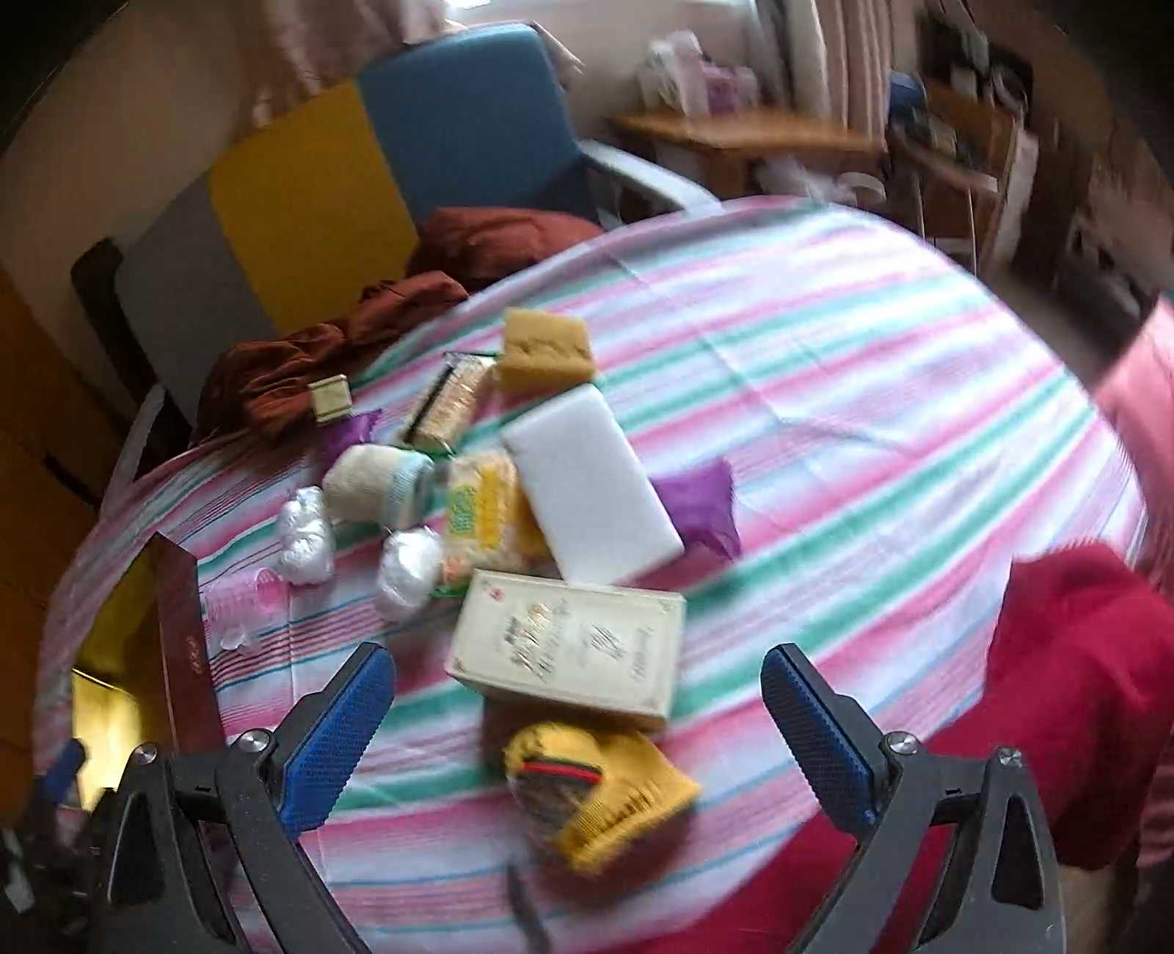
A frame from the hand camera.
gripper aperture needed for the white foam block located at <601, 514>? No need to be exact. approx. 6 cm
